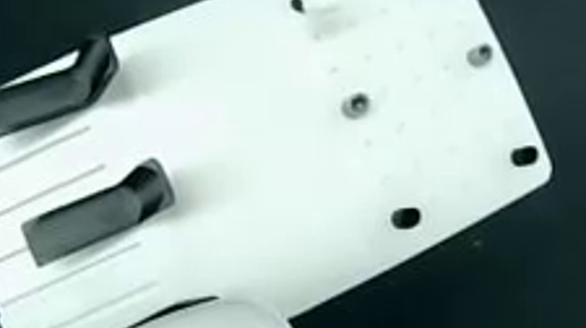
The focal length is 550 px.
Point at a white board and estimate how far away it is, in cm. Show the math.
Pixel: (233, 89)
Endpoints: (177, 14), (303, 308)
Span in pixels = √((303 − 177)² + (308 − 14)²) = 320 px
Physical span ≈ 15.7 cm
Distance from the camera = focal length × physical span / span in pixels = 550 × 15.7 / 320 = 27.0 cm
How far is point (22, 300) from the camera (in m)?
0.237
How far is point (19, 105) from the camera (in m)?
0.218
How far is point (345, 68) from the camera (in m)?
0.270
